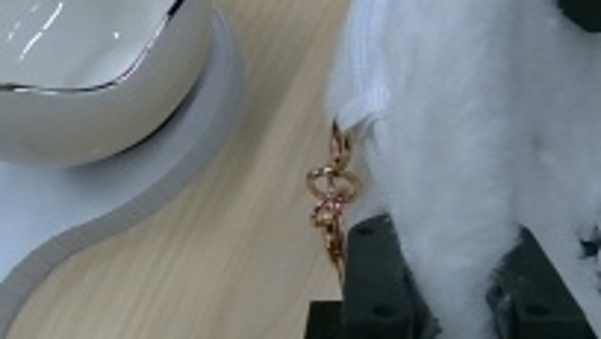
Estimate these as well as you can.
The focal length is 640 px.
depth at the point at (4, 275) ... 0.292 meters
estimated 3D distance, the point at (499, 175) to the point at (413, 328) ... 0.032 meters
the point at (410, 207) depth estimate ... 0.104 meters
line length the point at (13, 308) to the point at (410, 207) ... 0.245 meters
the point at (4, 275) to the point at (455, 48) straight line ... 0.250 meters
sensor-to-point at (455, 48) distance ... 0.106 meters
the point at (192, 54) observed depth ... 0.286 meters
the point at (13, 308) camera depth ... 0.295 meters
